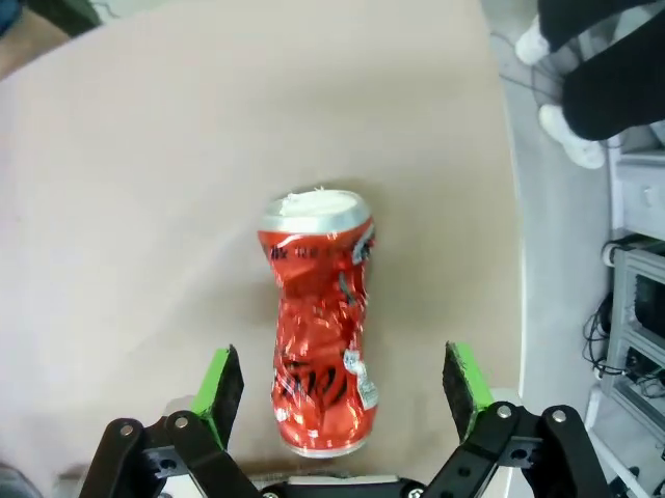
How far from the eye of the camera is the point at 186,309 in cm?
20.0

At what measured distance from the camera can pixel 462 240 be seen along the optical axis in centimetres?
19.8

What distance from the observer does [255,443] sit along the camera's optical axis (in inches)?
8.76

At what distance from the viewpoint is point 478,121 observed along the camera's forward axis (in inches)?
7.26

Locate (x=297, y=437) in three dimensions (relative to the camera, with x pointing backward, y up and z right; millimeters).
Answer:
(-167, -88, -17)

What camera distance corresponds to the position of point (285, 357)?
16.8 centimetres

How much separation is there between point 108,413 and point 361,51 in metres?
0.282

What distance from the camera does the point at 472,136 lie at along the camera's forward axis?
7.32 inches

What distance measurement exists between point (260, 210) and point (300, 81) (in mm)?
70

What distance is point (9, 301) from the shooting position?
196 mm

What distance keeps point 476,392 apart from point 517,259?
12.7cm

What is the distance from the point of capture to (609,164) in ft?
3.456

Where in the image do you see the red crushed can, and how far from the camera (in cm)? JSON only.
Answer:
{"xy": [317, 336], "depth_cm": 16.6}

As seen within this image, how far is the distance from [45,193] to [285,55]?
16.8 cm

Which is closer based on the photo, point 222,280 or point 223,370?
point 223,370

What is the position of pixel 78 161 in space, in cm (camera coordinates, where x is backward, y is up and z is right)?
(-18.0, 5.6, -15.0)

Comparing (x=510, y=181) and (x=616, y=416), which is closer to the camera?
(x=510, y=181)

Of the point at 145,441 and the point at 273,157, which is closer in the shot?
the point at 145,441
